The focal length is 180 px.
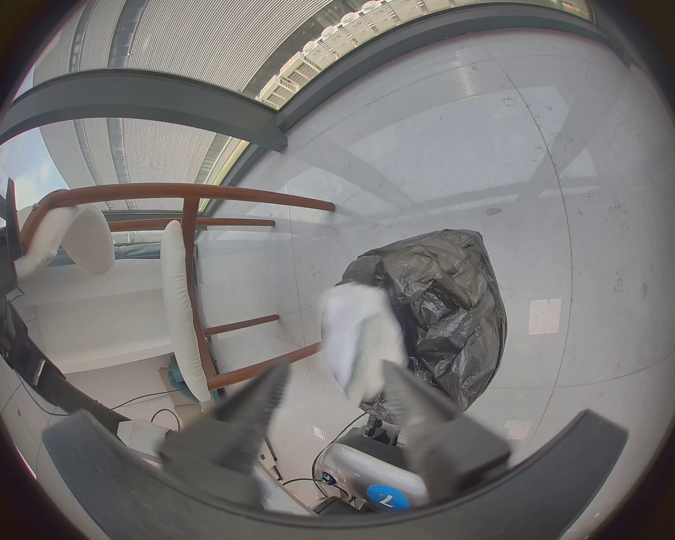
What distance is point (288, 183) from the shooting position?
2.212ft

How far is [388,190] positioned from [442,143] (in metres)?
0.17

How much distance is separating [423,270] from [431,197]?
0.961ft

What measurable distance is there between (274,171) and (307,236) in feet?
1.30

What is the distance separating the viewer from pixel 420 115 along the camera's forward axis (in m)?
0.34

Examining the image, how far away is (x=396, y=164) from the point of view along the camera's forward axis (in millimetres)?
405

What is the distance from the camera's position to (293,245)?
68.1 centimetres

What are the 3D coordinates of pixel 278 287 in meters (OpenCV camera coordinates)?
(-0.258, 0.068, 0.773)

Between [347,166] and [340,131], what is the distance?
13.7 cm

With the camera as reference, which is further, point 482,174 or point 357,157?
point 357,157

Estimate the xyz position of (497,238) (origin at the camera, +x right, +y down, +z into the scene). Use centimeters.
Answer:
(32.2, -6.7, 29.2)

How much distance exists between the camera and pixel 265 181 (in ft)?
2.60

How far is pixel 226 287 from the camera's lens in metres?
1.25

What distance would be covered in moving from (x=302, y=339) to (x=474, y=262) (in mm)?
670

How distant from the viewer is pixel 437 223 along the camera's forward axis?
36.7cm

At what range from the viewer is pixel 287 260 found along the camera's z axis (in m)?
0.71

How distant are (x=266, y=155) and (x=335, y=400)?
44.88 inches

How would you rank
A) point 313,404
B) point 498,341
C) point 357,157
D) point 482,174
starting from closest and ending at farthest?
point 498,341
point 482,174
point 357,157
point 313,404

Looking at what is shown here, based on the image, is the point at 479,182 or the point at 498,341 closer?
the point at 498,341

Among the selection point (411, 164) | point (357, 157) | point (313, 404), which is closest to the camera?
point (411, 164)

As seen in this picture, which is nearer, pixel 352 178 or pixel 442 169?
pixel 442 169

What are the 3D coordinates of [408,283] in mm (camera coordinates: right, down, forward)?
(67, 11, 165)

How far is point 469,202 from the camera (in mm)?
318
